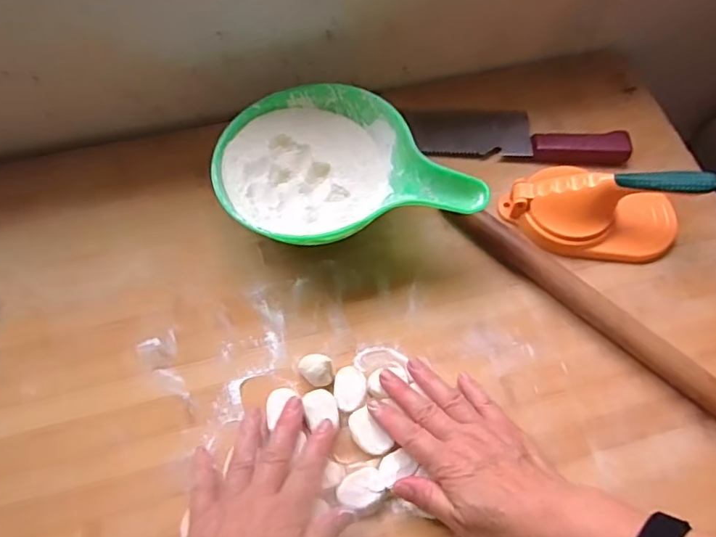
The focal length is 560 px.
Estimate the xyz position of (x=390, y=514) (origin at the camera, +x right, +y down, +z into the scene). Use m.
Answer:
(0.025, 0.184, 0.409)

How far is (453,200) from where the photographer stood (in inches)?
18.47

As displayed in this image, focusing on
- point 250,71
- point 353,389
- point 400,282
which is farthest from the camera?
point 250,71

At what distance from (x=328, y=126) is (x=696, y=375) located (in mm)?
386

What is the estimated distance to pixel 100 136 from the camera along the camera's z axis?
1.945 ft

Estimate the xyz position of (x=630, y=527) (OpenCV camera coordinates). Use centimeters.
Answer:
(16.0, 15.3, 31.4)

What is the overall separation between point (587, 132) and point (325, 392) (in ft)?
1.225

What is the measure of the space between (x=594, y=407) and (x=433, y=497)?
0.524ft

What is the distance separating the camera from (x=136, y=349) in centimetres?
48.1

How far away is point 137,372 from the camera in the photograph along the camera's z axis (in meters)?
0.470

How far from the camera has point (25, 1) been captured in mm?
482

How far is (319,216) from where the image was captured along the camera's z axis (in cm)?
49.3

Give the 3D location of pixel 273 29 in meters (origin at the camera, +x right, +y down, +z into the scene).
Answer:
(-0.078, -0.223, 0.536)

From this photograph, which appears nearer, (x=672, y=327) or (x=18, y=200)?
(x=672, y=327)

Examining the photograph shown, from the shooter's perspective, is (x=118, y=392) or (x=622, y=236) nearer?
(x=118, y=392)

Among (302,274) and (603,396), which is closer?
(603,396)

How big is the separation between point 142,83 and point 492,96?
0.368 m

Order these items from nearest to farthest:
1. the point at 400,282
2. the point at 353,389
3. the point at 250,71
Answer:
the point at 353,389 < the point at 400,282 < the point at 250,71

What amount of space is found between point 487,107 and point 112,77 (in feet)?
1.256

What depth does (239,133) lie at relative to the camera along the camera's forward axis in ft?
1.717

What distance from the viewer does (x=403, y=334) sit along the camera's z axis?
0.481m

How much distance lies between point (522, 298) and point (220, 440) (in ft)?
0.927

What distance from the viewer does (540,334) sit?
475mm
